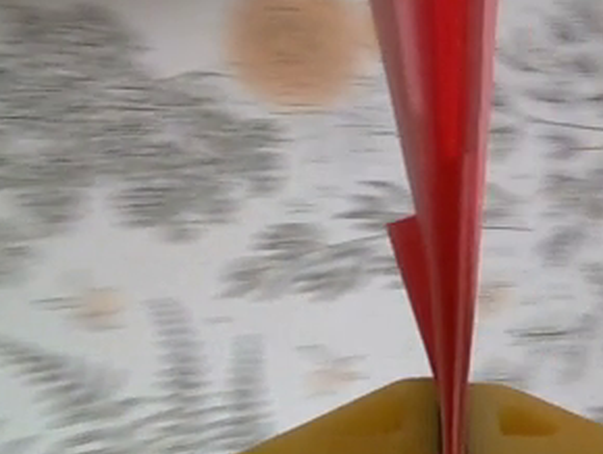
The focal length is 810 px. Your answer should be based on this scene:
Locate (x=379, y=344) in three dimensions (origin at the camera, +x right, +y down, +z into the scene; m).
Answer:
(0.025, 0.037, 0.264)

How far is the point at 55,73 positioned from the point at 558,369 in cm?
19.9

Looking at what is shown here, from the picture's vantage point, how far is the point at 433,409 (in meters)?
0.086

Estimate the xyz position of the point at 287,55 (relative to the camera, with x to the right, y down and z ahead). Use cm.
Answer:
(-0.4, -5.1, 24.3)

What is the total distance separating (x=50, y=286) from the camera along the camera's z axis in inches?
8.79

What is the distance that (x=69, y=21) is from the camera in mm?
218

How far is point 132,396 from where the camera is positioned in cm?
23.5

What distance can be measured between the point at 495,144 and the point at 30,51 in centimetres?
15.0

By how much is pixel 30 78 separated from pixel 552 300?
0.190 meters

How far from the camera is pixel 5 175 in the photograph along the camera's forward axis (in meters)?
0.216

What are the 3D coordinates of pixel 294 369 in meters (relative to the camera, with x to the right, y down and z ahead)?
(-0.001, 0.042, 0.253)

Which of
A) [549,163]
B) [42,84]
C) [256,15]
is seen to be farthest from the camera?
[549,163]

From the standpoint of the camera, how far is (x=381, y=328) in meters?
0.264

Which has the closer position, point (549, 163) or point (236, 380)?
point (236, 380)

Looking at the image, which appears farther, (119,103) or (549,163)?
(549,163)

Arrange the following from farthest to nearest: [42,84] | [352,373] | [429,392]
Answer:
[352,373] → [42,84] → [429,392]

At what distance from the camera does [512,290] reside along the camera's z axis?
28.5 cm

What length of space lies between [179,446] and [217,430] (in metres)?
0.011

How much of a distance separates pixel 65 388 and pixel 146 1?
0.104m

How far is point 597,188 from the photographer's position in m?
0.298

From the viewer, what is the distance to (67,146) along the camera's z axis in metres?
0.221

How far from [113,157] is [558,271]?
163 mm

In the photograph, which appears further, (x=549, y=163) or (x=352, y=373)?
(x=549, y=163)
